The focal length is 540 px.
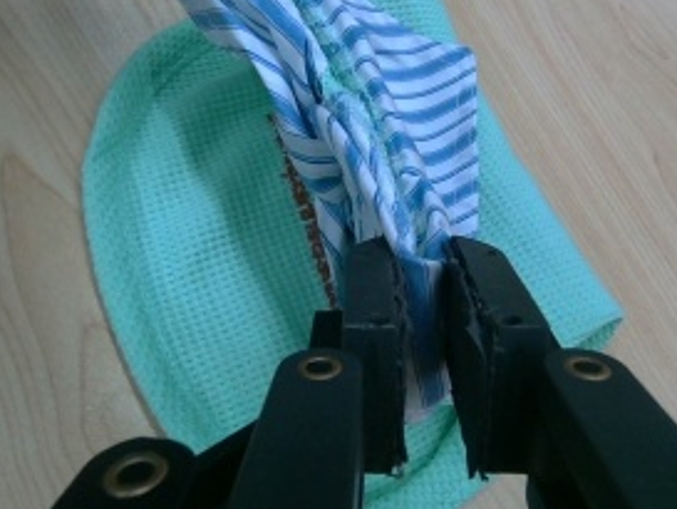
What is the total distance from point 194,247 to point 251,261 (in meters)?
0.017

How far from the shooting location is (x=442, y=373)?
3.88 inches

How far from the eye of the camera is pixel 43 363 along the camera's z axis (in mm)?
141

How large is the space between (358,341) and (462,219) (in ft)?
0.247

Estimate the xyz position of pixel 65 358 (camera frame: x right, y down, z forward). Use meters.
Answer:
(-0.070, 0.027, 0.142)

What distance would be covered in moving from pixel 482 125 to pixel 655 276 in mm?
92

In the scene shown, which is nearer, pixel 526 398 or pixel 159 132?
pixel 526 398

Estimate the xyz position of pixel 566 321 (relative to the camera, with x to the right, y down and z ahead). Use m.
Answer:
(0.065, 0.019, 0.148)

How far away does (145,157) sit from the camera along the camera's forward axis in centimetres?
16.8

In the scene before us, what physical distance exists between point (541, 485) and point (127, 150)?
0.146m

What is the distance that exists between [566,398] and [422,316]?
36 mm

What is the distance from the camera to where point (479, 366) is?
0.251 feet

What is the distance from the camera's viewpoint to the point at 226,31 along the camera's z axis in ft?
0.338

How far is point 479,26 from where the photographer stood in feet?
0.753

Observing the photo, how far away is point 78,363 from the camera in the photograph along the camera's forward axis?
142 mm

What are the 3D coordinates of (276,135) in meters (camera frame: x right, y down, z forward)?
(-0.020, -0.040, 0.180)

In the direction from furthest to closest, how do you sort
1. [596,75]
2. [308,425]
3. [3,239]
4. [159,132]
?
1. [596,75]
2. [159,132]
3. [3,239]
4. [308,425]

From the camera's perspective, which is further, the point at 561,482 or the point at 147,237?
the point at 147,237

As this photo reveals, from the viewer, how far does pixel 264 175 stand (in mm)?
174

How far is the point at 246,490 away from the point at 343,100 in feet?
0.249

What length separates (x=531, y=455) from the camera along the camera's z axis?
2.92 inches

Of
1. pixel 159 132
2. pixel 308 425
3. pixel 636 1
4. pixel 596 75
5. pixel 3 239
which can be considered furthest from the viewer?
pixel 636 1

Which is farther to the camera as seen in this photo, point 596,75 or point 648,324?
point 596,75
